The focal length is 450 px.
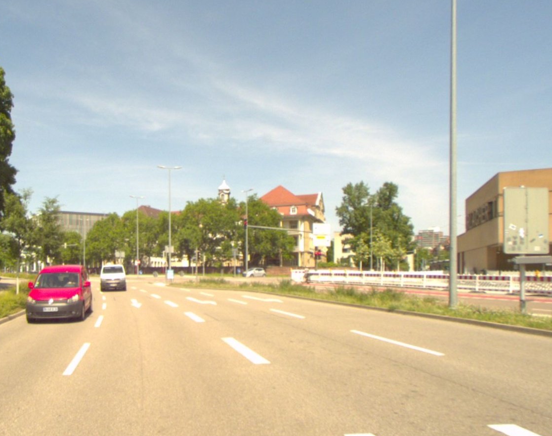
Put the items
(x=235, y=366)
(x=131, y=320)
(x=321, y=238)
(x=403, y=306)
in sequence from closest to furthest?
1. (x=235, y=366)
2. (x=131, y=320)
3. (x=403, y=306)
4. (x=321, y=238)

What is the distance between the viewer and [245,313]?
1591 centimetres

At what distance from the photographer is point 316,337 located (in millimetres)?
10706

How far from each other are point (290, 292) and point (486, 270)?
743 inches

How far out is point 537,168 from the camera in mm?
34905

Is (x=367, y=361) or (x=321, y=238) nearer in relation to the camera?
(x=367, y=361)

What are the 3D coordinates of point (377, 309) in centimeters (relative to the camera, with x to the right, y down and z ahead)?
(306, 310, 1626)

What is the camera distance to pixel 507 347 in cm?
972

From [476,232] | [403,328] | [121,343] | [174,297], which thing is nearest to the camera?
[121,343]

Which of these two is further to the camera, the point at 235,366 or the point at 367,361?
the point at 367,361

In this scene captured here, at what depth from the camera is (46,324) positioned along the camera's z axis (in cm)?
1258

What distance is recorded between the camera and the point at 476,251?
42872 millimetres

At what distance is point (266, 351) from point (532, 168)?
30763 millimetres

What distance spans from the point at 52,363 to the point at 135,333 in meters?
3.81

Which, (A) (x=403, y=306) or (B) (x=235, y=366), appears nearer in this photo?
(B) (x=235, y=366)

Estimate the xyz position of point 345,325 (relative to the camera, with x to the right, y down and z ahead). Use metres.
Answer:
(1.66, 2.92, 12.88)

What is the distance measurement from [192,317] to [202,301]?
6.78m

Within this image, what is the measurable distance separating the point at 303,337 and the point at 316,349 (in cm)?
150

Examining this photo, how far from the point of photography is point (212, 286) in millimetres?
33885

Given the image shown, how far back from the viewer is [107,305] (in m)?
19.1

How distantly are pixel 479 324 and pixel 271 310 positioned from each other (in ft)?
22.8

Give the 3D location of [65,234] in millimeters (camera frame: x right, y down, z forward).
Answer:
(-15354, 975, 30164)

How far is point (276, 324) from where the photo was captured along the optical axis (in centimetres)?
1305
